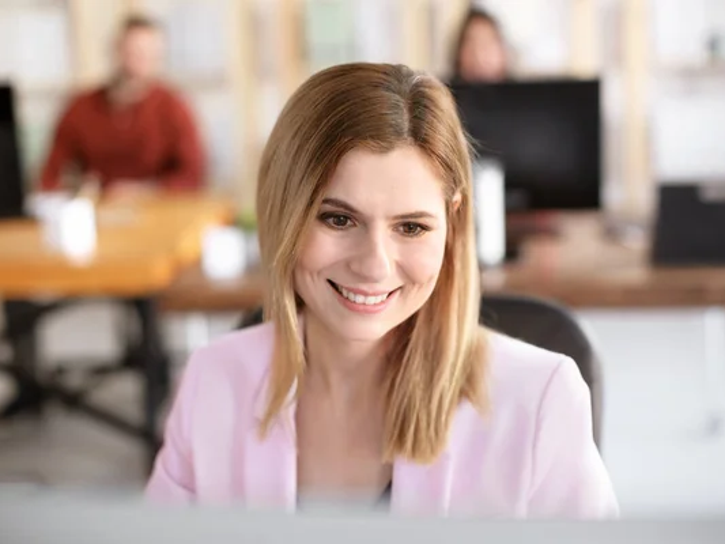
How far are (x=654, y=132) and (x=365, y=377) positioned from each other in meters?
3.09

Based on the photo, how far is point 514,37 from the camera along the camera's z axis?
3518mm

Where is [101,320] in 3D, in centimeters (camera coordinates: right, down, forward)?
(-89, 16, 345)

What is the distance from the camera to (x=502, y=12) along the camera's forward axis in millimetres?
3521

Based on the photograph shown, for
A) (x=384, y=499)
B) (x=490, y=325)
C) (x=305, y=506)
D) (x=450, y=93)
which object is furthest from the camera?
(x=490, y=325)

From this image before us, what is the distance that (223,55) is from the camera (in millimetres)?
3720

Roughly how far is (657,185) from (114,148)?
181cm

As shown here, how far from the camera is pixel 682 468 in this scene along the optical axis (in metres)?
1.34

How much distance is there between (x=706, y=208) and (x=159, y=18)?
251 cm

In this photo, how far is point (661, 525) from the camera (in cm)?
26

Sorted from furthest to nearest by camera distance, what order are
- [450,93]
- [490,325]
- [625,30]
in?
[625,30], [490,325], [450,93]

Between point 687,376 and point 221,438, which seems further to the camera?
point 687,376

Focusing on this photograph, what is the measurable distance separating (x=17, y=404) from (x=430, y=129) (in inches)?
94.6

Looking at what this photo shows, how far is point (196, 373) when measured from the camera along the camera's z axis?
69 cm

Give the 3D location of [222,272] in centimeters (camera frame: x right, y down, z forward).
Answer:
(-26, 0, 190)

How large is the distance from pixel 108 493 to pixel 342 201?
27cm

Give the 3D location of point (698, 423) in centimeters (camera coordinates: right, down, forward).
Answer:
(75, 34, 228)

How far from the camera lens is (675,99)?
11.6 ft

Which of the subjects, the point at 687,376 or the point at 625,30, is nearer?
the point at 687,376

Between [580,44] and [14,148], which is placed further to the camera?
[580,44]

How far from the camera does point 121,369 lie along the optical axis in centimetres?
258

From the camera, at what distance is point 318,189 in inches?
21.1

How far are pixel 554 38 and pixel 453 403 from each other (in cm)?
312
